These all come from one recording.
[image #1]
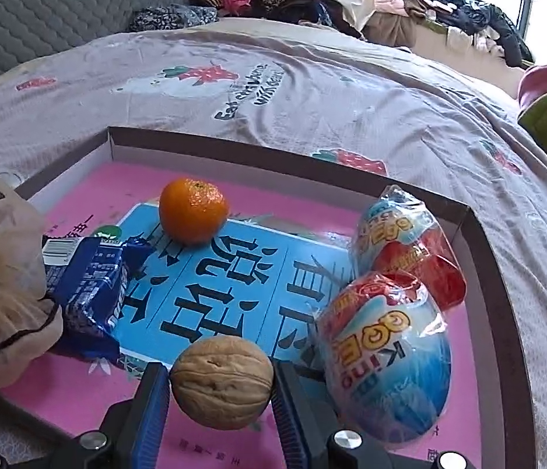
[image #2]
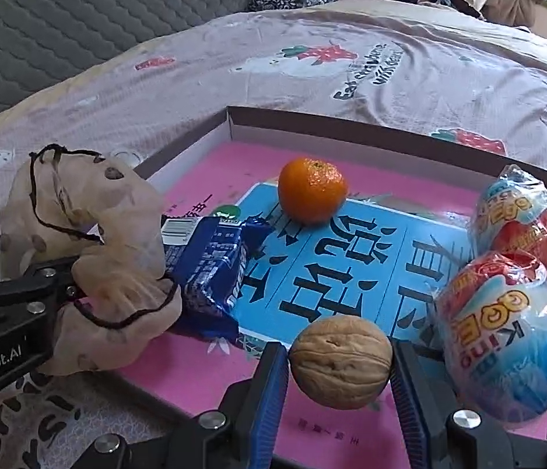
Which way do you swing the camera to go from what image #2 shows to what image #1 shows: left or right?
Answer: right
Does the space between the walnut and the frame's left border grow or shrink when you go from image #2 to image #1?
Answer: shrink
